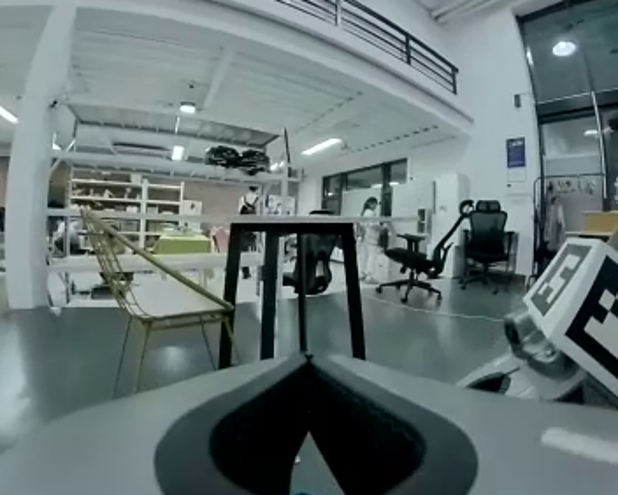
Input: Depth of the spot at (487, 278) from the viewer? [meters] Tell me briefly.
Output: Roughly 3.15 m.
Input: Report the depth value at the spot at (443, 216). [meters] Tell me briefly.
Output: Depth: 3.90 m.
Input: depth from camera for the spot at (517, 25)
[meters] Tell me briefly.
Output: Roughly 2.72 m.
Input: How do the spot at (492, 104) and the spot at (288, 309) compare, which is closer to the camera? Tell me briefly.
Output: Should be the spot at (288, 309).
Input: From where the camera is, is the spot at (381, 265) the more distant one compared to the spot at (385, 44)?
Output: Yes.
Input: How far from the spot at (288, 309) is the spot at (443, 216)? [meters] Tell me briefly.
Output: Approximately 3.04 m.
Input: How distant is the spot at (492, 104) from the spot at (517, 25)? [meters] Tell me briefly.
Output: Close to 1.46 m.
